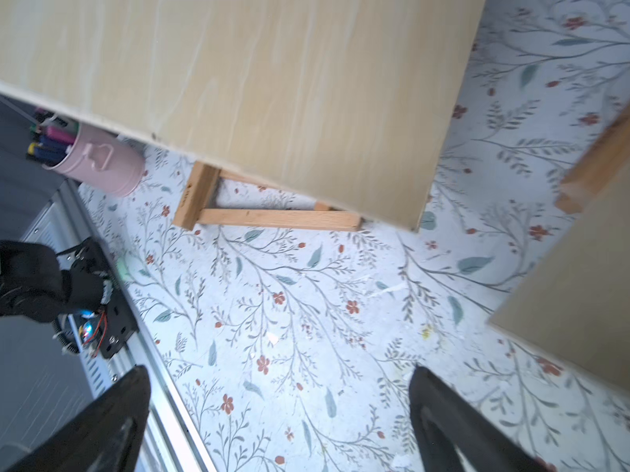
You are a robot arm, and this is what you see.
What's the range from the camera to the board near (243, 90)? Roughly is fine.
roughly 12 centimeters
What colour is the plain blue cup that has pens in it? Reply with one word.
Pink
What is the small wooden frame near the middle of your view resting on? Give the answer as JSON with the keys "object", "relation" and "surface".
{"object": "small wooden frame", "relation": "on", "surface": "floral-patterned covering"}
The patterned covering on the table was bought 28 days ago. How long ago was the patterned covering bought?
The patterned covering was bought 28 days ago.
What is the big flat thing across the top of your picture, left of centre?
A pale wooden board
